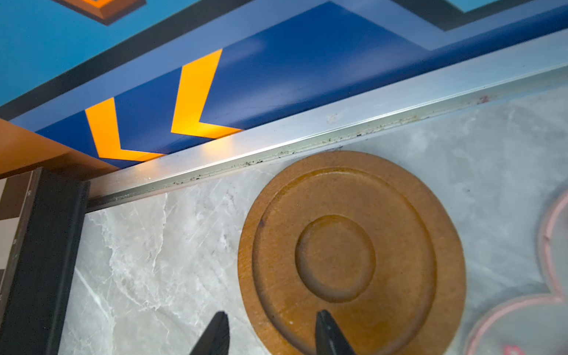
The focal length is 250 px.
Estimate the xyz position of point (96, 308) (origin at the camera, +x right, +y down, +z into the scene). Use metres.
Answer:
(-0.141, 0.092, 0.177)

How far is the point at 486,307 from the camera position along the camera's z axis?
11.1 centimetres

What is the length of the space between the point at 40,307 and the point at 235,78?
211mm

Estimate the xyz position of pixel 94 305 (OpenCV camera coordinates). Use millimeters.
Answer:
(-144, 91, 178)

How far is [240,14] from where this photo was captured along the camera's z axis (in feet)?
0.398

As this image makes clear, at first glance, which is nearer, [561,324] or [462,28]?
[561,324]

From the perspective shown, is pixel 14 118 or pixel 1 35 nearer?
pixel 1 35

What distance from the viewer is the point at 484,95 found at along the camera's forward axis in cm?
14.1

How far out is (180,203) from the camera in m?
0.180

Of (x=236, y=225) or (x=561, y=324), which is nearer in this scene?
(x=561, y=324)

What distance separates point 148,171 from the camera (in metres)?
0.223

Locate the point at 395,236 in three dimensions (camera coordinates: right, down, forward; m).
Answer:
(0.053, 0.027, 0.123)

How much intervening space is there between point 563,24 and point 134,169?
1.057ft

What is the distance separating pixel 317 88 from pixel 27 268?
9.44 inches

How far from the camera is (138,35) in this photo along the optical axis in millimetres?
123

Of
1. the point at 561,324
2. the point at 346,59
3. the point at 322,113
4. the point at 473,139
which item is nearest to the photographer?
the point at 561,324

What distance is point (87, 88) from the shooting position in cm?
14.9

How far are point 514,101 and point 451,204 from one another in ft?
0.197

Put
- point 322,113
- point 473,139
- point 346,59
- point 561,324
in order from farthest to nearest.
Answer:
point 322,113 → point 346,59 → point 473,139 → point 561,324

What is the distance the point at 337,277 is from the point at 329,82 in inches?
4.56

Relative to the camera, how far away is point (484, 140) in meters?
0.131

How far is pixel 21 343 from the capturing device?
6.27 inches

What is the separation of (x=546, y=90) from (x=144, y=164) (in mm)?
280
